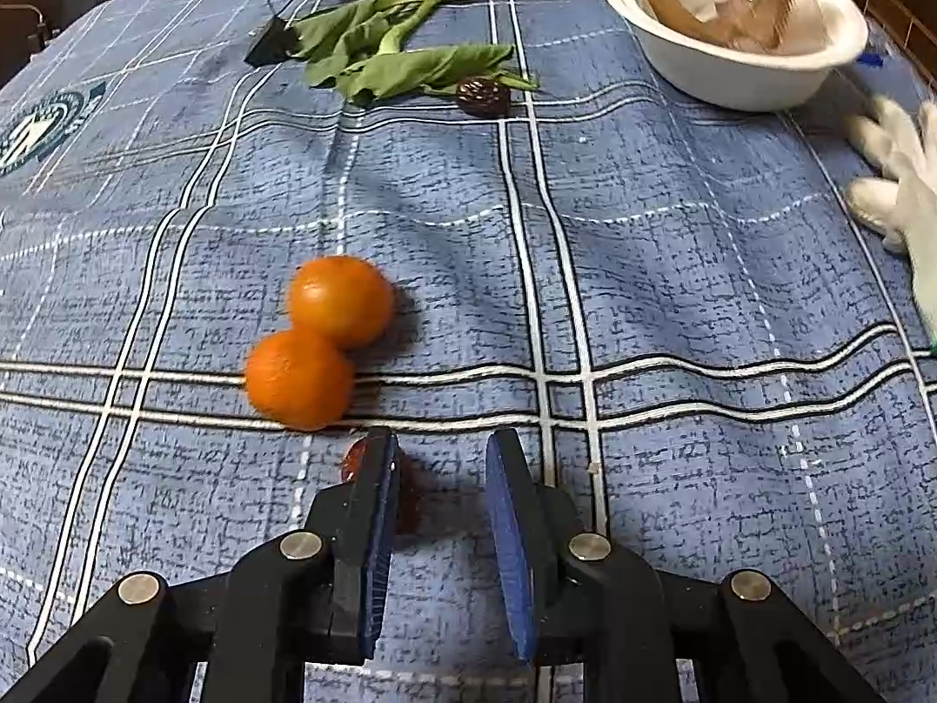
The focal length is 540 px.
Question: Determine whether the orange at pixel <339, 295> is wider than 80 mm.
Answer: No.

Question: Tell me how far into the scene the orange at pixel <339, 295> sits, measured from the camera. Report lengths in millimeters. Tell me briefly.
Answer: About 156 mm.

